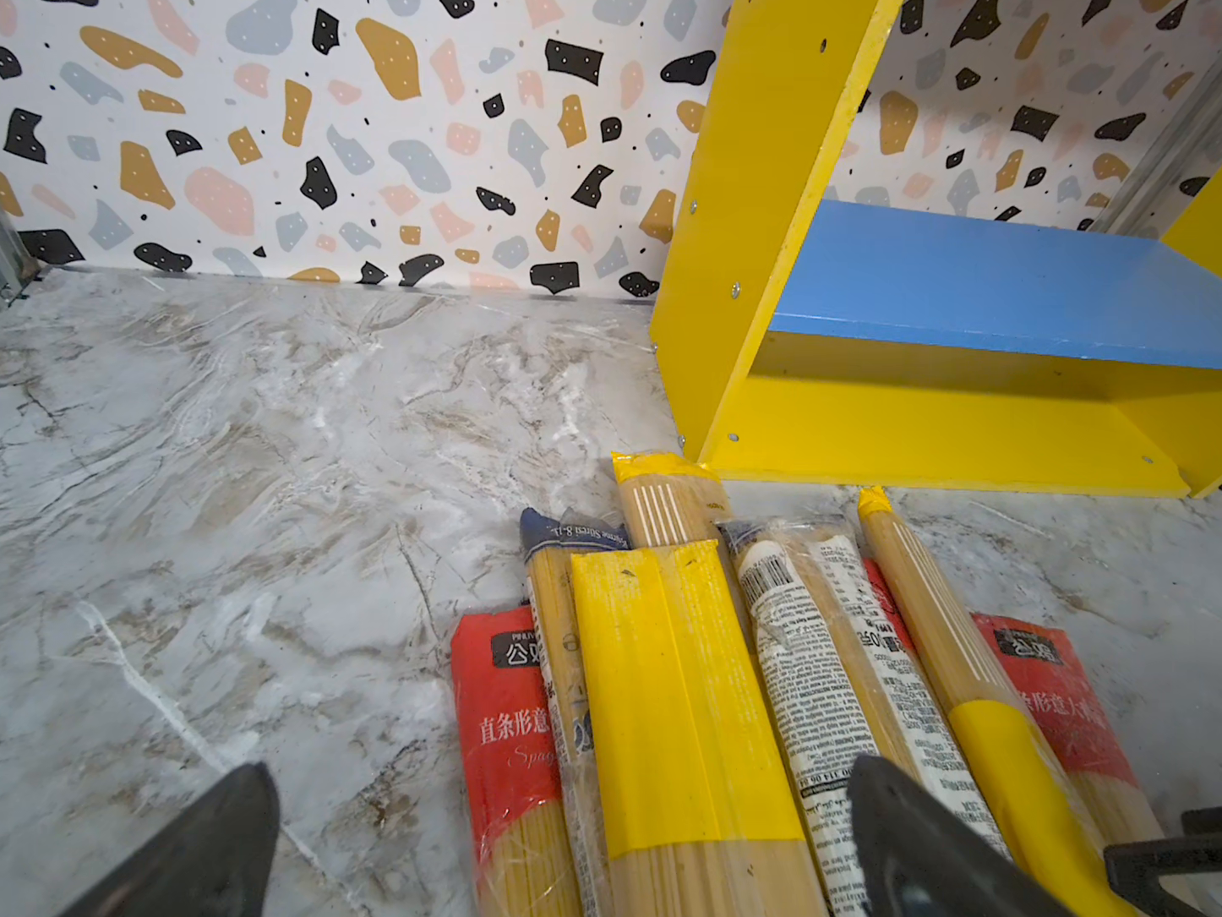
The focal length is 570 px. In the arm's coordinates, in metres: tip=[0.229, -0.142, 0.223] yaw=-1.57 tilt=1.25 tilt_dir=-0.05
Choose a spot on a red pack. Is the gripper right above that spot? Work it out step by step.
Red pack: at (504, 732)
Spot straight below the gripper: below the image
Error right in the image ≈ 0.000 m
Error up in the image ≈ 0.087 m
Image right, in the arm's axes = (cos(yaw), sin(yaw)) = (cos(-1.57), sin(-1.57)) = (0.001, -1.000)
Image up, in the arm's axes = (-sin(yaw), cos(yaw)) = (1.000, 0.001)
Move = error right × image right + error up × image up = 0.000 × (0.001, -1.000) + 0.087 × (1.000, 0.001) = (0.087, 0.000) m
New position = tip + move = (0.229, -0.142) + (0.087, 0.000) = (0.316, -0.142) m
Distance to move = √(0.087² + 0.000²) = 0.087 m
Lined up (within 0.02 m)? 0.087 ≥ 0.02, so no
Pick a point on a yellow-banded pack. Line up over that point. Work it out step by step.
Yellow-banded pack: at (679, 687)
Spot straight below the gripper: below the image
Error right in the image ≈ 0.076 m
Error up in the image ≈ 0.091 m
Image right, in the arm's axes = (cos(yaw), sin(yaw)) = (cos(-1.57), sin(-1.57)) = (0.001, -1.000)
Image up, in the arm's axes = (-sin(yaw), cos(yaw)) = (1.000, 0.001)
Move = error right × image right + error up × image up = 0.076 × (0.001, -1.000) + 0.091 × (1.000, 0.001) = (0.091, -0.076) m
New position = tip + move = (0.229, -0.142) + (0.091, -0.076) = (0.320, -0.218) m
Distance to move = √(0.091² + (-0.076)²) = 0.119 m
Already lined up (within 0.02 m)? 0.119 ≥ 0.02, so no
